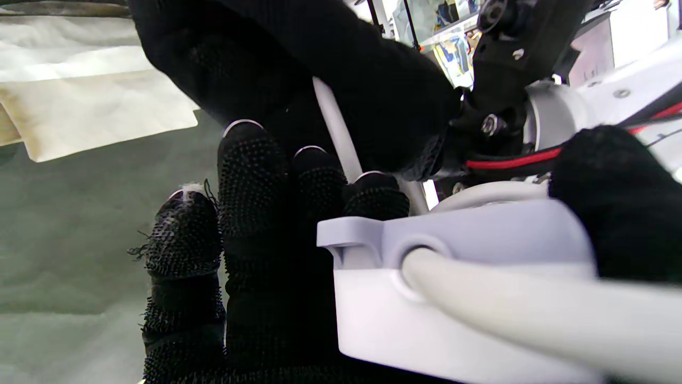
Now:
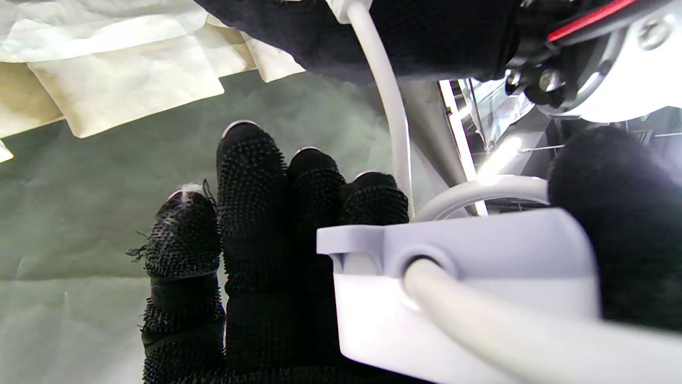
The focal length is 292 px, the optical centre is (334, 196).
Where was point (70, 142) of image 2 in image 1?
[24, 166]
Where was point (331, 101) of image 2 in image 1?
hidden
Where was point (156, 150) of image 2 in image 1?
[119, 178]
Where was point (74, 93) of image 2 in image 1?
[37, 116]
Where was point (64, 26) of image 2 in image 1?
[35, 50]
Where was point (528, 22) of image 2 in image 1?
[458, 116]
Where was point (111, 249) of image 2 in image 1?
[56, 283]
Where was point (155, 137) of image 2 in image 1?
[120, 165]
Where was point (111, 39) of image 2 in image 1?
[83, 65]
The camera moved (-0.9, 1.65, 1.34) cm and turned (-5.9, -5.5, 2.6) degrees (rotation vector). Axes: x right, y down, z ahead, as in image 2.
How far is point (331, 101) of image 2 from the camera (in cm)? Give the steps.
Same point in image 1: hidden, so can't triangulate
Depth: about 91.6 cm
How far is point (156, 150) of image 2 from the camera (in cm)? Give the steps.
Same point in image 1: (119, 178)
Lens distortion: small
With the camera's turn undone = (119, 178) rotated by (5.9, 5.5, -2.6) degrees = (157, 158)
Parallax in y = 158 - 150 = 8 px, too small to triangulate
Depth: about 59.6 cm
